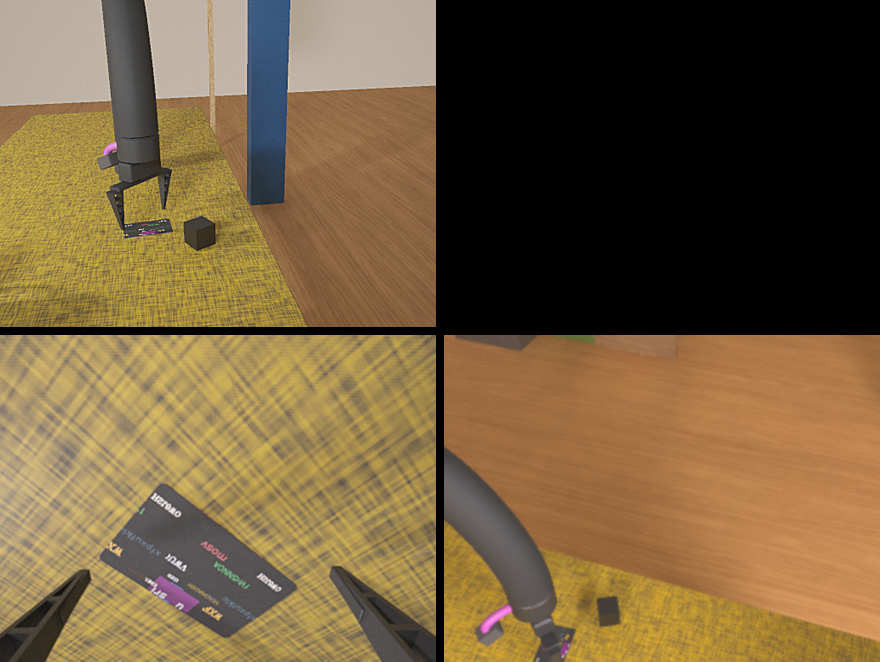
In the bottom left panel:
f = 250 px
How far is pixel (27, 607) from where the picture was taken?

Approximately 13.5 cm.

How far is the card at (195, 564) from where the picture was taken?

Approximately 12.2 cm.

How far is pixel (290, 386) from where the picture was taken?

Approximately 9.0 cm.

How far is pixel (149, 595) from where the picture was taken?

Approximately 13.2 cm.

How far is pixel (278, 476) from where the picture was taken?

Approximately 10.4 cm.

